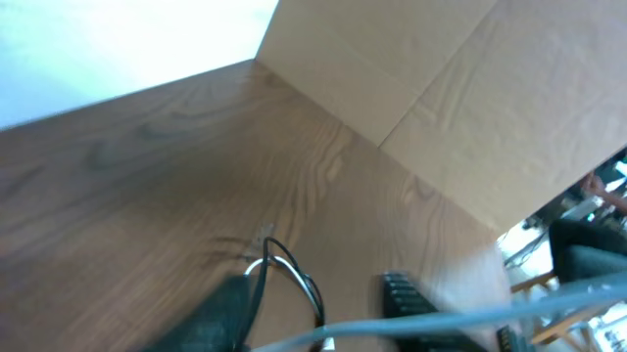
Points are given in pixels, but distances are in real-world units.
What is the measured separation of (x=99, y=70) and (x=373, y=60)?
0.565 metres

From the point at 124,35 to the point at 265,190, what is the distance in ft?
0.956

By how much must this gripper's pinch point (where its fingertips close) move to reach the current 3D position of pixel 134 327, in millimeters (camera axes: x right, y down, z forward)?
(-165, 105, 194)

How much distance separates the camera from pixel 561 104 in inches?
26.83

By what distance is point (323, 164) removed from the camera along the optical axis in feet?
2.154

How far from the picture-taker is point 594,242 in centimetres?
156.2

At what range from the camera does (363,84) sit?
79.7 cm

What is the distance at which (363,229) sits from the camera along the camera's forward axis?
571mm

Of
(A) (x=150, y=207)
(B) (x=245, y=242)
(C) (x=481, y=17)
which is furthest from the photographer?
(C) (x=481, y=17)

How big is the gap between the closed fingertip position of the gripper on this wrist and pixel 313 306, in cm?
33.5

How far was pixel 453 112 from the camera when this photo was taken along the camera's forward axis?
760 mm

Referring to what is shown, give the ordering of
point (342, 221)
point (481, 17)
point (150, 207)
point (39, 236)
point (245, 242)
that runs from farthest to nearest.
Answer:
point (481, 17)
point (342, 221)
point (245, 242)
point (150, 207)
point (39, 236)

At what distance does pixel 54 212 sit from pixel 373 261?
426mm

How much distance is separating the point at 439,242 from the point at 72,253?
0.622 m

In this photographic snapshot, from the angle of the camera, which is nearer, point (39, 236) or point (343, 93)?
point (39, 236)

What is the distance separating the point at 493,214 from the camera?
0.836 meters

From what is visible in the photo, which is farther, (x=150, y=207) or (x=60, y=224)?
(x=150, y=207)

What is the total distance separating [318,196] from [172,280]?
0.293 metres

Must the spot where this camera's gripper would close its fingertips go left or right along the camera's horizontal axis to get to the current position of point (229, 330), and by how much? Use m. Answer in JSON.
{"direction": "left", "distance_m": 0.020}

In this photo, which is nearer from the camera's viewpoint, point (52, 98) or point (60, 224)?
point (60, 224)

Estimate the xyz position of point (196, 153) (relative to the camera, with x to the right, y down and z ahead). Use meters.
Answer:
(-0.184, -0.036, 0.491)

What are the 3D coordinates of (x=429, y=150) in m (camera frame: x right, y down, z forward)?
(0.292, -0.068, 0.817)

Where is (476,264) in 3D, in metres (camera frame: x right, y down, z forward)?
(0.348, 0.191, 0.686)

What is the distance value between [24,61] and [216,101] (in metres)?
0.311

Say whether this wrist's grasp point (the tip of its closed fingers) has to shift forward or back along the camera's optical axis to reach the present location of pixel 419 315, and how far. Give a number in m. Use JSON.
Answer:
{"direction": "back", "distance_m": 0.029}

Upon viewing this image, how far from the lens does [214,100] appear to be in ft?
2.036

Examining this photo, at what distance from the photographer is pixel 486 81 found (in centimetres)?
70.8
